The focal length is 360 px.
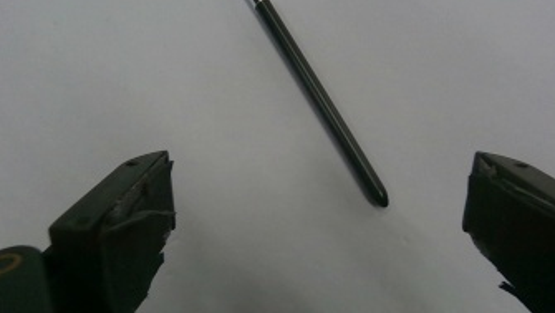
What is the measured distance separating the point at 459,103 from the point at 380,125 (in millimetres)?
36

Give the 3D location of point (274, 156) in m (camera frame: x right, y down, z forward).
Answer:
(-0.001, 0.000, 0.154)

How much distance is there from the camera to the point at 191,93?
15.9 cm

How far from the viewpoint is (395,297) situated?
145 millimetres

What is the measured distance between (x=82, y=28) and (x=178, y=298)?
128 mm

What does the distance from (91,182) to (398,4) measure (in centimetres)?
15.7

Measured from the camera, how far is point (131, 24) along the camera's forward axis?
0.165 metres

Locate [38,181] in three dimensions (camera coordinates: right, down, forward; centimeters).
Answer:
(-10.3, 1.1, 15.6)

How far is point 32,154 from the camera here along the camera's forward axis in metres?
0.158

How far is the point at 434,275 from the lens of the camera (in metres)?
0.145

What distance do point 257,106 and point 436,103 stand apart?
78 mm

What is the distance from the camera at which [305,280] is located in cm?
14.7

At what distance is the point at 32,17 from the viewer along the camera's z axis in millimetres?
167

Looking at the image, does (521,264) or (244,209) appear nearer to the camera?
(521,264)

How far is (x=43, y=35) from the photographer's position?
6.53 inches

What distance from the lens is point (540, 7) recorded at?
16.0 centimetres

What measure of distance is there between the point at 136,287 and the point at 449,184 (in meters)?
0.127

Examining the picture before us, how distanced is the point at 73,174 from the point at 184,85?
0.061 m

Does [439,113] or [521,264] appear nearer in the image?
[521,264]

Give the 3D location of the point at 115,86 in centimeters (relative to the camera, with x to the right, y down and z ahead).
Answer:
(-7.2, -3.1, 16.1)
